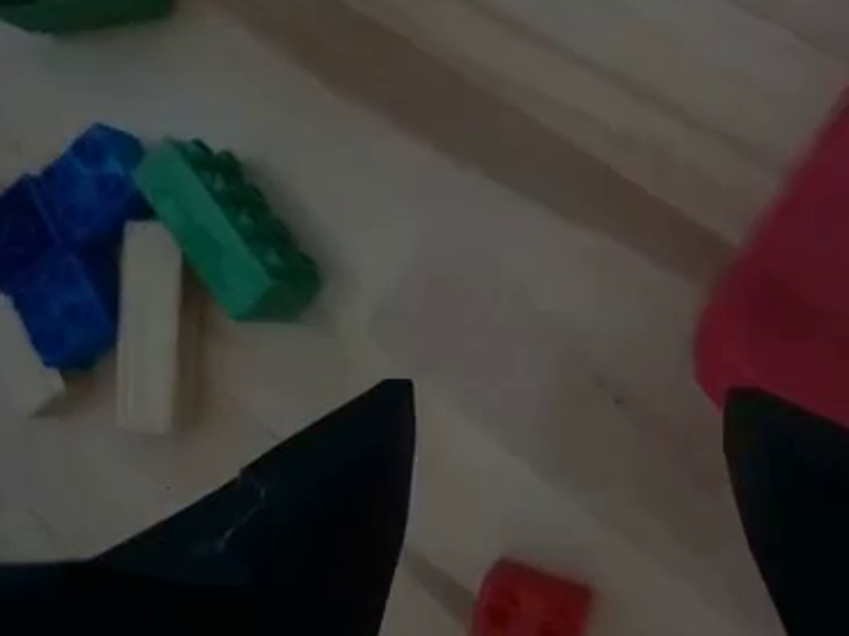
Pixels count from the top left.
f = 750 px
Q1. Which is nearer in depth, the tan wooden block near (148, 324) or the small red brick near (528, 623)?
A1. The small red brick.

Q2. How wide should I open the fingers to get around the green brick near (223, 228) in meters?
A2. 0.033 m.

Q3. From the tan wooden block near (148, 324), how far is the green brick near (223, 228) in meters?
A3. 0.054 m.

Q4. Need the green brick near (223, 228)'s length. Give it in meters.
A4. 0.070 m.

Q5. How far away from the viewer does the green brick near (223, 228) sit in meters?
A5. 0.234 m.

